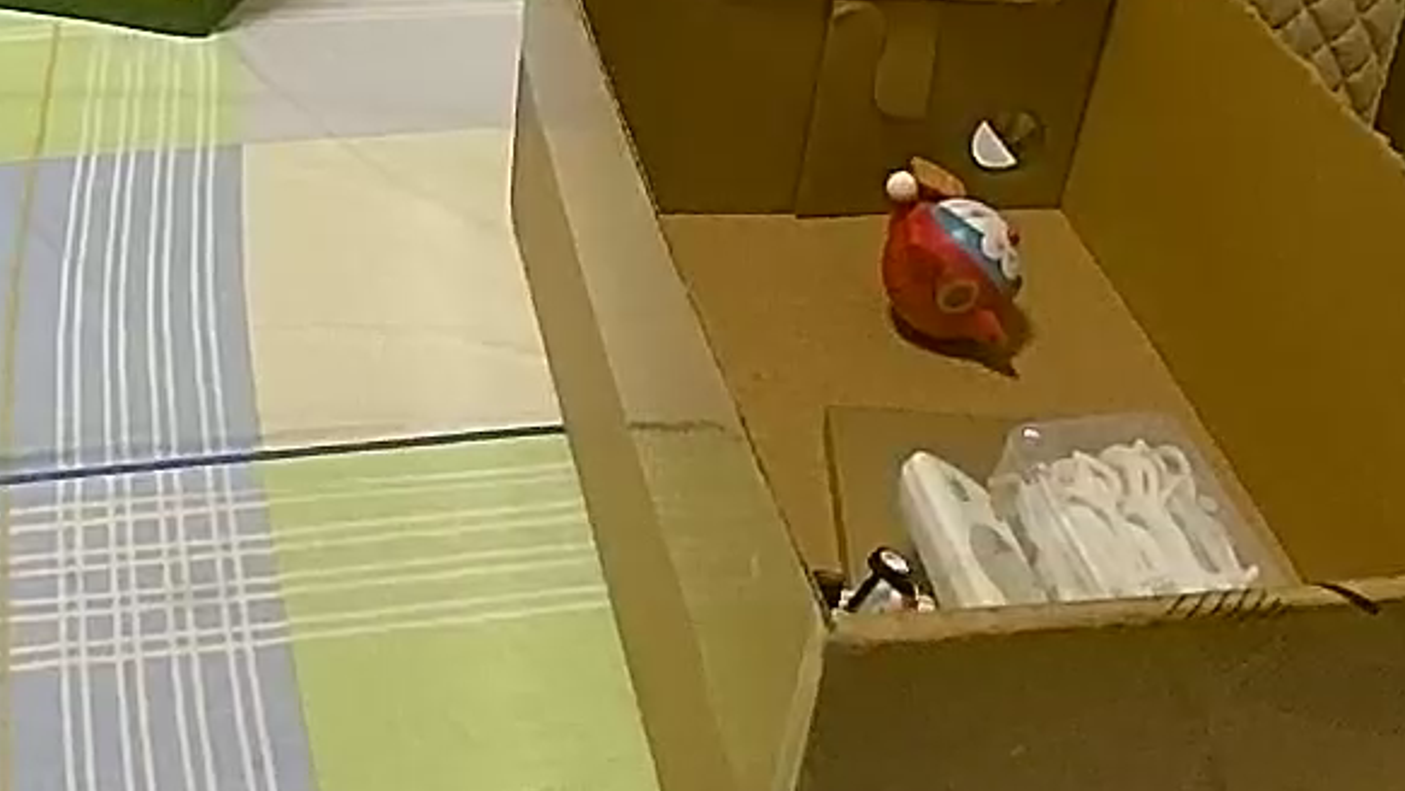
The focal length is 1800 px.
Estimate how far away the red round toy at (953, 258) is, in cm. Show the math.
Physical span ≈ 5.6 cm
Edges: (953, 179), (953, 353)
Span in the image = 353 − 179 = 174 px
Depth = focal length × physical span ÷ span in the image = 1800 × 5.6 ÷ 174 = 57.9 cm
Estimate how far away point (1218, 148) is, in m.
0.54
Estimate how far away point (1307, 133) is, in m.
0.49
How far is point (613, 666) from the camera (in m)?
0.47
